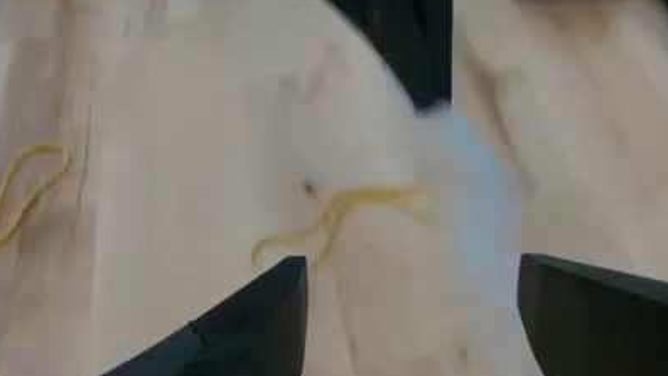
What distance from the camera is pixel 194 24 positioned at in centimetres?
42.9

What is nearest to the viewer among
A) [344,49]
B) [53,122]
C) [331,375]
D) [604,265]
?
[331,375]

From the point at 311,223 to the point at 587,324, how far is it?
0.850 ft

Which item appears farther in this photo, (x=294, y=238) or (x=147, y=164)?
(x=147, y=164)

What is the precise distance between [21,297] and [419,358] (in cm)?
21.9

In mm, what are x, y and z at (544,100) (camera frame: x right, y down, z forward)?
(152, -63, 386)

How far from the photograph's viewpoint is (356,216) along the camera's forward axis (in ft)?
1.097

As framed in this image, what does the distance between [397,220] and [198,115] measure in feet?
0.509

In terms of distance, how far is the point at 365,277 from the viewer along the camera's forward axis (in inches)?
12.30

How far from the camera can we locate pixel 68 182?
34.9cm

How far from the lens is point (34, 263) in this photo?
0.318m

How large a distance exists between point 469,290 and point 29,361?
236 millimetres

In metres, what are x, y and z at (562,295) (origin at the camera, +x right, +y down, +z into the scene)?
(0.037, 0.017, 0.086)

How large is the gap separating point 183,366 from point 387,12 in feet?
0.494

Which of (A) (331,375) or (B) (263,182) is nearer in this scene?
(A) (331,375)

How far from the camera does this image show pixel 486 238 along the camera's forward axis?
32.6cm

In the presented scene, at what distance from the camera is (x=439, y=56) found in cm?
19.0

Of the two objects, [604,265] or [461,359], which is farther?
[604,265]

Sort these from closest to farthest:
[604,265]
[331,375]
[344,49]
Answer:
[331,375]
[604,265]
[344,49]

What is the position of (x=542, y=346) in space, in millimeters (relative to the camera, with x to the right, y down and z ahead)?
(35, 27, 91)

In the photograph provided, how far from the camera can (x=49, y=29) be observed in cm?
42.6

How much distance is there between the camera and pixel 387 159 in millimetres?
358

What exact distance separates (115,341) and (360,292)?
0.132 m
